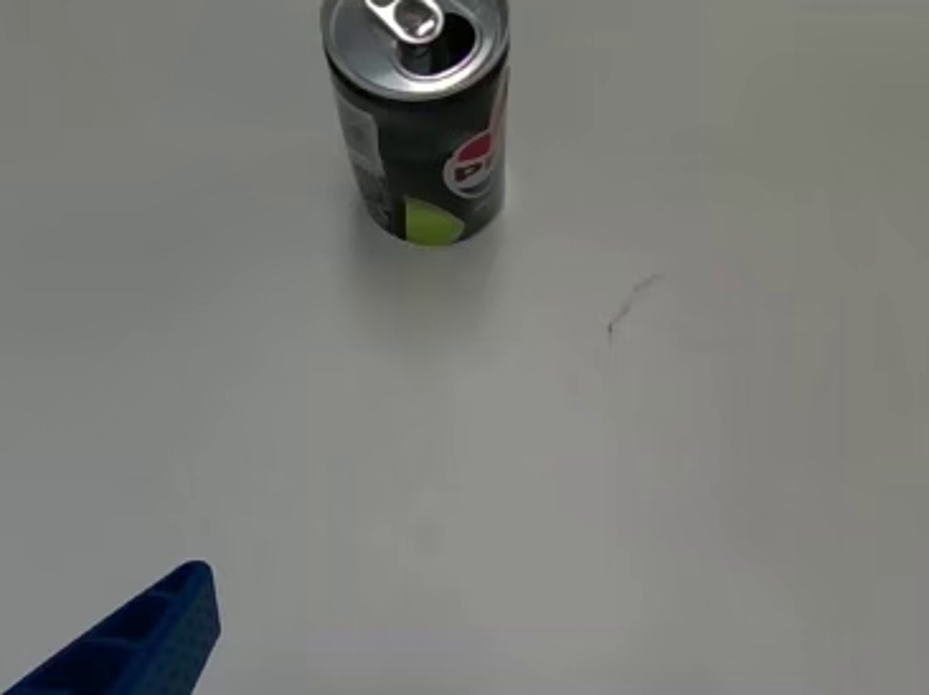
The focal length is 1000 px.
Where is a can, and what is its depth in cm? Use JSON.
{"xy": [417, 97], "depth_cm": 26.5}
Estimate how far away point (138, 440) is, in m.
0.318
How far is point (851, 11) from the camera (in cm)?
41.3
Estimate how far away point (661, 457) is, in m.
0.335
